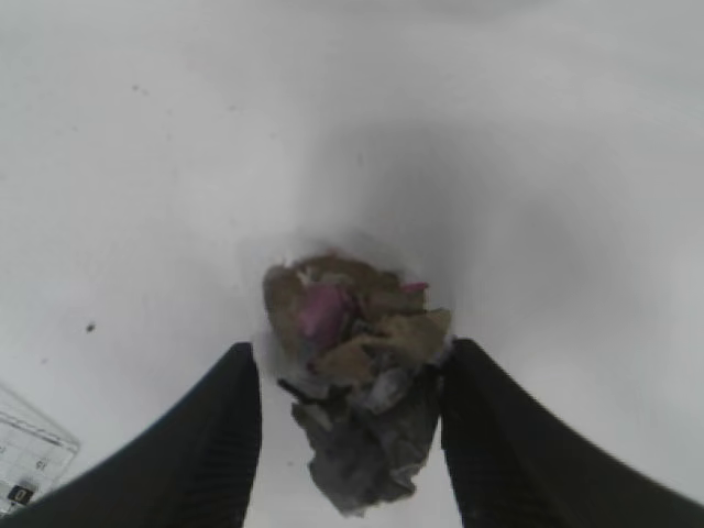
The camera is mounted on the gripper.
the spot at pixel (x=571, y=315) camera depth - 12.7 cm.
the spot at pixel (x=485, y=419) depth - 8.8 cm.
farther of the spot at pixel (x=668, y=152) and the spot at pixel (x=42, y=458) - The spot at pixel (x=42, y=458).
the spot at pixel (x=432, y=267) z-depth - 12.3 cm.
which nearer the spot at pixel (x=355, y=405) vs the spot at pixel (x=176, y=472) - The spot at pixel (x=176, y=472).
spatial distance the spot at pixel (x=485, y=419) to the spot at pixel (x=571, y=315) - 5.0 cm.
